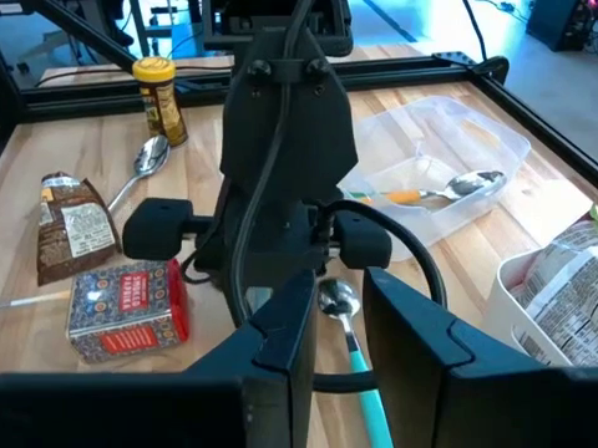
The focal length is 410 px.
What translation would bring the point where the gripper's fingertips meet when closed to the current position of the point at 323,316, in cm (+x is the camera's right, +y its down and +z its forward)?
(0.8, 6.4, 24.8)

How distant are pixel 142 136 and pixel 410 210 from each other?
37.9 centimetres

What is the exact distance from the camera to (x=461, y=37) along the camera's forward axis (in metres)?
3.199

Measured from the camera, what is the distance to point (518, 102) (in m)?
0.625

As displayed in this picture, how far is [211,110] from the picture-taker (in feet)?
2.036

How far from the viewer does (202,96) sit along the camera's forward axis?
622mm

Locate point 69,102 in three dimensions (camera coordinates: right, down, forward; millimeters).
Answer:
(-339, -180, 602)

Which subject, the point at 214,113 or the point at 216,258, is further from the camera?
the point at 214,113

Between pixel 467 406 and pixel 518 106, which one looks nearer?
pixel 467 406

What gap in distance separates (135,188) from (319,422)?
0.338m

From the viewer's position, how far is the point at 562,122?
7.399 feet

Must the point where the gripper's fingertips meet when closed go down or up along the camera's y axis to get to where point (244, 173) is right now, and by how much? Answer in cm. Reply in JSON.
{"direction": "up", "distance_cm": 4.1}

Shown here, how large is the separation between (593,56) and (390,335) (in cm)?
384.4

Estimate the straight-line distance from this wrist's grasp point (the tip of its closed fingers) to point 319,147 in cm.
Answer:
9.2

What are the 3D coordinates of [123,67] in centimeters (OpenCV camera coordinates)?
(-24.1, -21.6, 56.1)

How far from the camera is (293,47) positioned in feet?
0.549

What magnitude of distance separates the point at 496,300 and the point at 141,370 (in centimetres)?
27.7

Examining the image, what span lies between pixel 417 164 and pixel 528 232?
0.510 feet

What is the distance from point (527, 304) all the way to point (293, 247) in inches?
6.93

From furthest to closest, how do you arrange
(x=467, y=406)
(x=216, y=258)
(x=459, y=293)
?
(x=459, y=293) → (x=216, y=258) → (x=467, y=406)

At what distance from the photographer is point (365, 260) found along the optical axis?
0.287 meters

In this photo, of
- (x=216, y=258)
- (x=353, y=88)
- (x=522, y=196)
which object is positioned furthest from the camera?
(x=353, y=88)

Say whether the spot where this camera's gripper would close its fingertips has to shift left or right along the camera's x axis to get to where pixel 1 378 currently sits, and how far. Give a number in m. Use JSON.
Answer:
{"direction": "left", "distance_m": 0.039}

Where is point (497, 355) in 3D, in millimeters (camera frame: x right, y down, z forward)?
(30, 20, 61)

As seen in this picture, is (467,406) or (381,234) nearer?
(467,406)

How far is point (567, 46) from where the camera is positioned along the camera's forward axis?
9.833 feet

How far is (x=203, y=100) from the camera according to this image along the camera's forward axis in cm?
62.5
